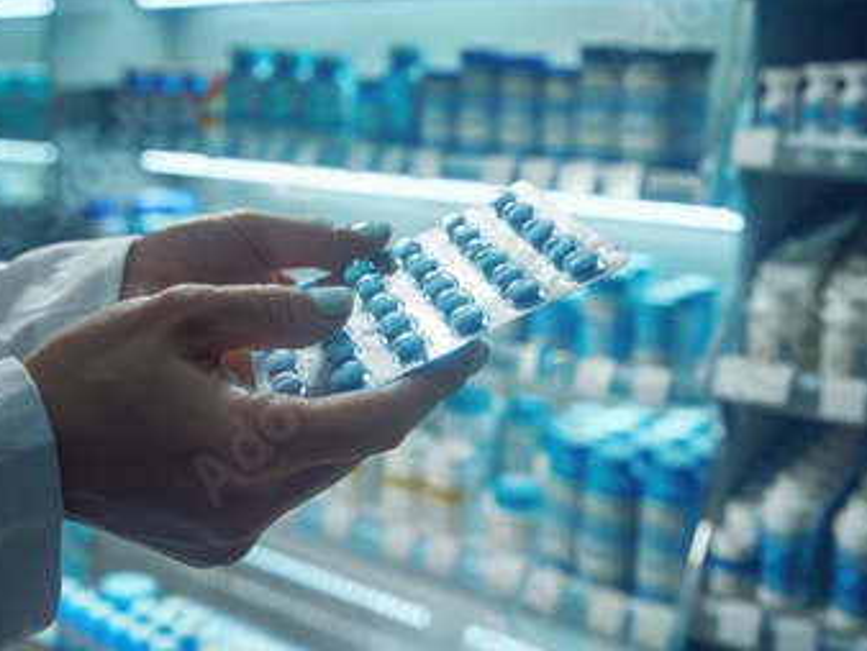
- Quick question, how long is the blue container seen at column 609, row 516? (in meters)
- 0.13 meters.
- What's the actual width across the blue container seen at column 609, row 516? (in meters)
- 0.05 meters.
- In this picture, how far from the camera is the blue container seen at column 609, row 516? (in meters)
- 1.38 meters.
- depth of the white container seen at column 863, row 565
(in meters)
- 1.26 meters.
